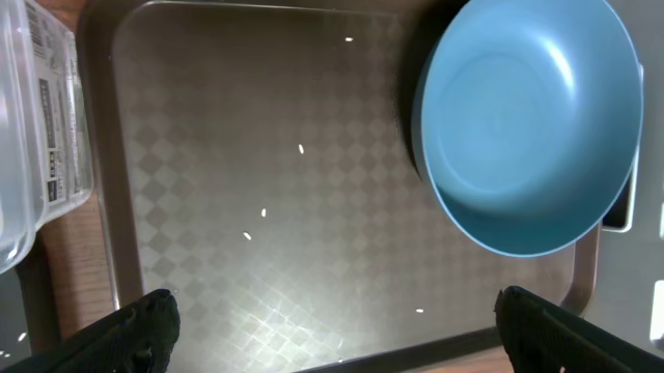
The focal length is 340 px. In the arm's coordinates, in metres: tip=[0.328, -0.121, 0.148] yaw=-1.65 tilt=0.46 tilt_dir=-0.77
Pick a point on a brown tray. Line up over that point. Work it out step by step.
Brown tray: pixel (250, 110)
Going straight down, the gripper lands at: (268, 211)
Error right in the picture ≈ -0.011 m
Error up in the picture ≈ 0.071 m
Picture right, in the arm's axes = (cos(yaw), sin(yaw)) = (cos(-1.65), sin(-1.65)) = (-0.079, -0.997)
Picture up, in the arm's axes = (-sin(yaw), cos(yaw)) = (0.997, -0.079)
Move = error right × picture right + error up × picture up = -0.011 × (-0.079, -0.997) + 0.071 × (0.997, -0.079) = (0.072, 0.005) m
New position = tip + move = (0.328, -0.121) + (0.072, 0.005) = (0.400, -0.116) m
Length of the move = √(0.072² + 0.005²) = 0.072 m
Lined up already (within 0.02 m)? 0.072 ≥ 0.02, so no
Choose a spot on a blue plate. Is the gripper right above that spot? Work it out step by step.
Blue plate: pixel (529, 99)
Going straight down, the gripper lands at: (268, 211)
Error right in the picture ≈ 0.227 m
Error up in the picture ≈ 0.090 m
Picture right, in the arm's axes = (cos(yaw), sin(yaw)) = (cos(-1.65), sin(-1.65)) = (-0.079, -0.997)
Picture up, in the arm's axes = (-sin(yaw), cos(yaw)) = (0.997, -0.079)
Move = error right × picture right + error up × picture up = 0.227 × (-0.079, -0.997) + 0.090 × (0.997, -0.079) = (0.072, -0.233) m
New position = tip + move = (0.328, -0.121) + (0.072, -0.233) = (0.400, -0.354) m
Length of the move = √(0.072² + (-0.233)²) = 0.244 m
Lined up (within 0.02 m)? 0.244 ≥ 0.02, so no
